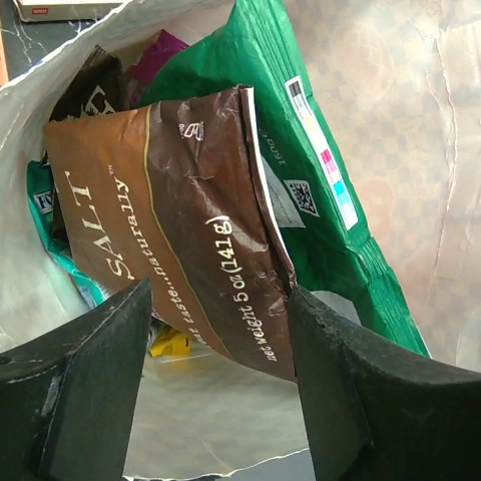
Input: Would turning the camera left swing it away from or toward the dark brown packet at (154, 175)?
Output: toward
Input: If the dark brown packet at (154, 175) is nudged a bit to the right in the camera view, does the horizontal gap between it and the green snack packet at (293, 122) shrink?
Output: yes
